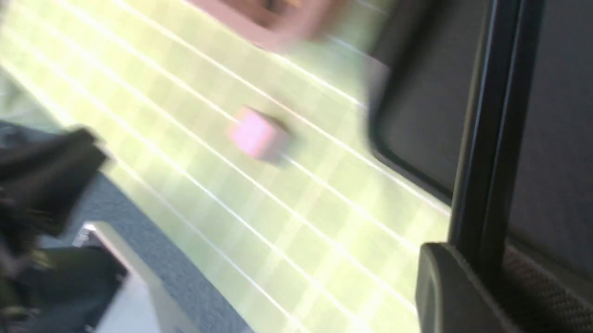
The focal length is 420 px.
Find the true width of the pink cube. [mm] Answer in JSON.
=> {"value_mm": 49}
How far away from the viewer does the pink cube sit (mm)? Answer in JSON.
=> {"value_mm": 392}
